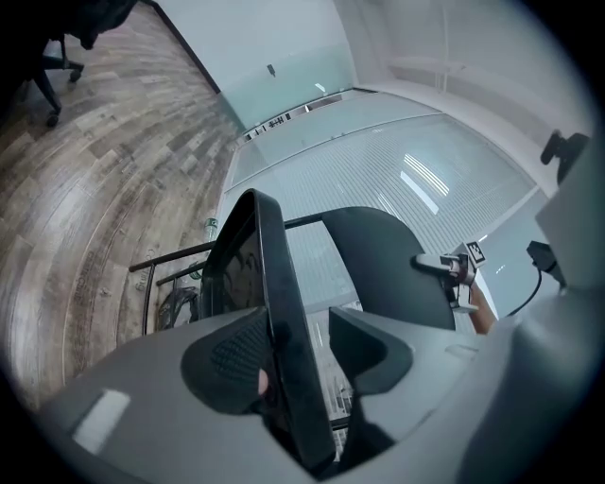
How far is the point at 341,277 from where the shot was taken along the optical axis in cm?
52.1

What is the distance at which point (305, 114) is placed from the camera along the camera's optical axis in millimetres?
1441

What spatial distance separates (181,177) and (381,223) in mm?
1165

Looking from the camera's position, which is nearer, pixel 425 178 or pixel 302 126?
pixel 425 178

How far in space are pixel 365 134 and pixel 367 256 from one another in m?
1.039

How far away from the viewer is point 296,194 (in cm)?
81.3

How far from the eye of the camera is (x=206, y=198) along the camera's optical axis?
3.181 feet

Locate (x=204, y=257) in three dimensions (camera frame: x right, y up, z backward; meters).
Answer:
(-0.583, -0.105, -0.784)

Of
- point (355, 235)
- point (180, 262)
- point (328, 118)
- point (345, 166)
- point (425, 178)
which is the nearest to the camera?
point (355, 235)

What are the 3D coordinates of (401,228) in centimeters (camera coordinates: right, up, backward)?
(25.1, 3.0, -30.6)

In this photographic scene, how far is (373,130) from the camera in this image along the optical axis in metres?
0.838

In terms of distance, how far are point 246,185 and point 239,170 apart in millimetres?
351

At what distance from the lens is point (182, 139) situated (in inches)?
31.65

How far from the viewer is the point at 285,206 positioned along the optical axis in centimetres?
80.1

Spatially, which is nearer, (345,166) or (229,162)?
(345,166)

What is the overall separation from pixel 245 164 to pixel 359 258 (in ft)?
4.818

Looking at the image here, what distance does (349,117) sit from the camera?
1047 mm

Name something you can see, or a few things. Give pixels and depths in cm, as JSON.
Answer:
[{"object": "backrest", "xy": [388, 259], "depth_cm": 27.9}]
